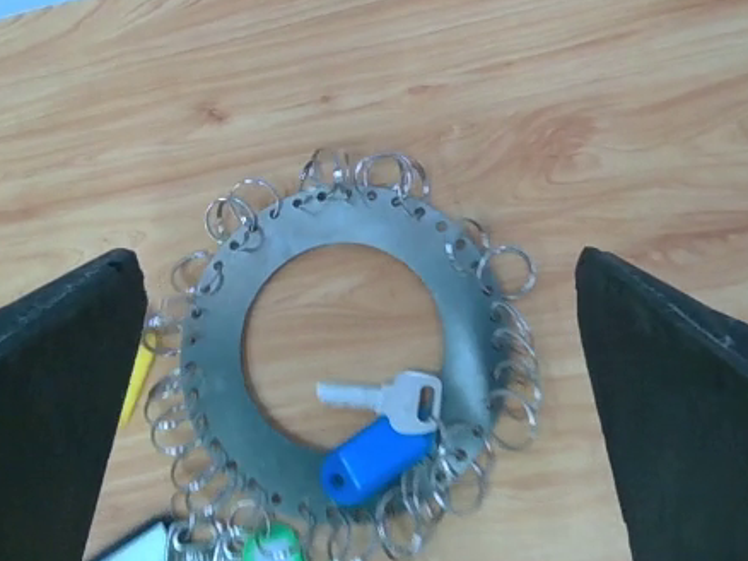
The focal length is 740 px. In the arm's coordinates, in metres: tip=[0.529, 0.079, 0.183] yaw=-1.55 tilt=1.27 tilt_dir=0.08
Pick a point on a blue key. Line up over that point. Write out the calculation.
Blue key: pixel (374, 457)
Spot straight below the gripper: (420, 373)
Offset right in the picture ≈ -0.019 m
Offset up in the picture ≈ -0.032 m
Picture right, in the arm's axes = (cos(yaw), sin(yaw)) = (cos(-1.55), sin(-1.55)) = (0.021, -1.000)
Picture up, in the arm's axes = (-sin(yaw), cos(yaw)) = (1.000, 0.021)
Move = offset right · picture right + offset up · picture up = -0.019 · (0.021, -1.000) + (-0.032) · (1.000, 0.021) = (-0.032, 0.018) m
New position = tip + move = (0.529, 0.079) + (-0.032, 0.018) = (0.497, 0.097) m
Distance to move = √((-0.032)² + 0.018²) = 0.037 m
Lined up to begin with (within 0.02 m)? 0.037 ≥ 0.02, so no
